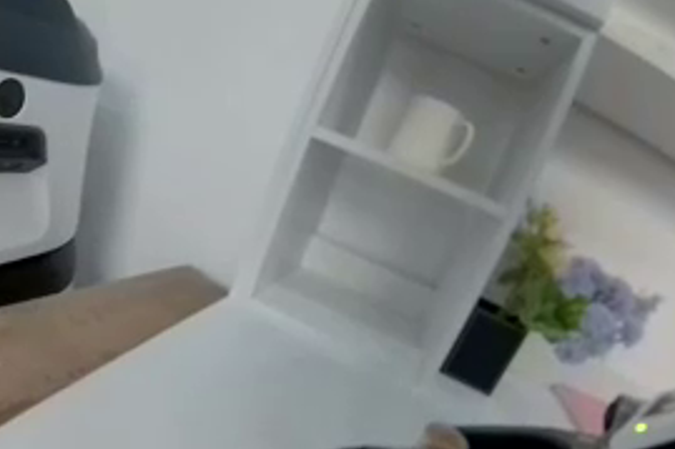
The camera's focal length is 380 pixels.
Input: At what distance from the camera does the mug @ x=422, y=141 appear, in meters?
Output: 0.475 meters
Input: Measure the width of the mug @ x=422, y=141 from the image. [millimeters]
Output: 90 millimeters
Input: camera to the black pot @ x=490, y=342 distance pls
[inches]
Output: 20.9 inches
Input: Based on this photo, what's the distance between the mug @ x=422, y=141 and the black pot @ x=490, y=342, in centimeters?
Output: 30.3 centimeters
